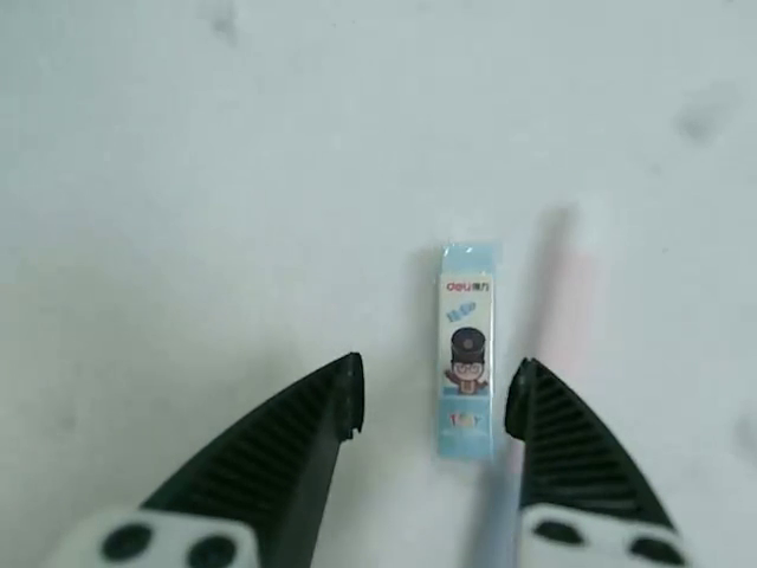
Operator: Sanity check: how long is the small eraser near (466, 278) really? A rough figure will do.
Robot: Roughly 6 cm.
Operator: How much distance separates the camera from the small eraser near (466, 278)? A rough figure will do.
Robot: Roughly 16 cm.
